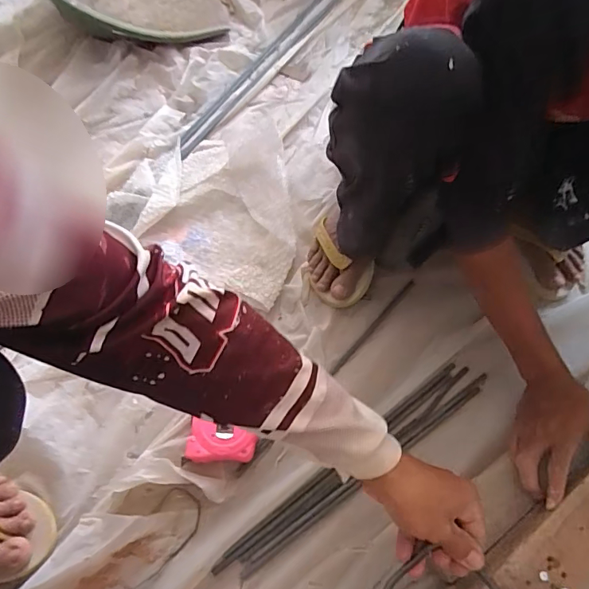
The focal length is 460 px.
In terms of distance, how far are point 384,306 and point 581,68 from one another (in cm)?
37.8

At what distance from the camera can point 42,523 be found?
0.549m

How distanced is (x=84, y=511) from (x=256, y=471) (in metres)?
0.213

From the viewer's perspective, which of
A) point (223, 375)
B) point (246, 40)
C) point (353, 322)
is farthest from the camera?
point (246, 40)

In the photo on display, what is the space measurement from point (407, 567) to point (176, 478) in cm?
28.2

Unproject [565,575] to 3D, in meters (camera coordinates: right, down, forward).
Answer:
(0.260, 0.270, 0.449)

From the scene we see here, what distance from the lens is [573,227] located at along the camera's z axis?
62.4cm

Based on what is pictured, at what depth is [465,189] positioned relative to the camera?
0.610 m

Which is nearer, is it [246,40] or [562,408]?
[562,408]

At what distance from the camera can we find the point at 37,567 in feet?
1.735

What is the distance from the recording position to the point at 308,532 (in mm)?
552

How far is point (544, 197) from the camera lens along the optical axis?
23.82 inches

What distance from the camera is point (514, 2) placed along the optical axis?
376 millimetres

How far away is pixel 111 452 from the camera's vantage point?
58.9cm

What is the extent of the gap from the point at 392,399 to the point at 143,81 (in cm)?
79.1

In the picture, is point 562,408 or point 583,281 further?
point 583,281

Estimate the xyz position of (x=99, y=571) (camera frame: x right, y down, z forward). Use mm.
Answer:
(-224, 319, 528)

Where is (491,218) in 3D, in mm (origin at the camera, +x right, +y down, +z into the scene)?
(275, -106, 651)

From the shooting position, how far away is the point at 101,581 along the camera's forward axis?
52.5 centimetres

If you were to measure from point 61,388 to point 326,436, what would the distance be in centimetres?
41.7

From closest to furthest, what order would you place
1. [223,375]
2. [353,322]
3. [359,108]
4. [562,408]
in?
[223,375], [359,108], [562,408], [353,322]

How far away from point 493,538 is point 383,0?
3.615ft

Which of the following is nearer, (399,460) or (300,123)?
(399,460)
